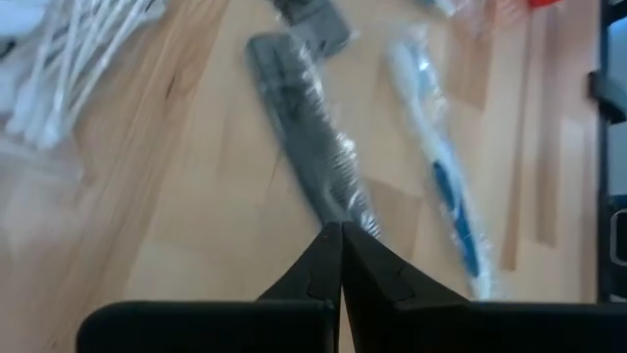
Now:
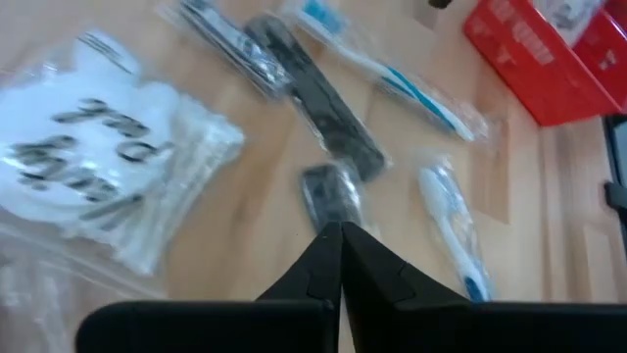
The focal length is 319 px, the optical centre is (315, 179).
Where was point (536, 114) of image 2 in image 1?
out of view
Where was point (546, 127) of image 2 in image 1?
[536, 9]
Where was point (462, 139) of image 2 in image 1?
[443, 13]
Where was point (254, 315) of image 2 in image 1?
on the gripper
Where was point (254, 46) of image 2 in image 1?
out of view
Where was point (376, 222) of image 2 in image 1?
[338, 100]
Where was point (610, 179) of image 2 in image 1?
[596, 70]
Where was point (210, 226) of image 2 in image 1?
[136, 97]
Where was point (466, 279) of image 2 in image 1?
[434, 165]
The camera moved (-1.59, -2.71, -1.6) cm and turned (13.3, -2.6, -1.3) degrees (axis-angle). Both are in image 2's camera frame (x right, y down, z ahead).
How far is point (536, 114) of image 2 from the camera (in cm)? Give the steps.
Same point in image 1: out of view, so can't triangulate
Estimated depth: about 28.8 cm
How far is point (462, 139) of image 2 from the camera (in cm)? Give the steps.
Same point in image 1: (443, 13)
Lens distortion: small
With the camera's turn undone = (443, 13) rotated by (-13.3, 2.6, 1.3) degrees = (451, 99)
Shift in y = 99 - 139 = -40 px
Pixels from centre = 99 - 179 = -80 px
Depth = (focal length * move down - pixels from centre * move ahead) / shift = (319 * (-2.71) - (-80) * (-1.6)) / (-40) = (-864.49 - 128) / (-40) = -992.49 / (-40) = 24.8 cm
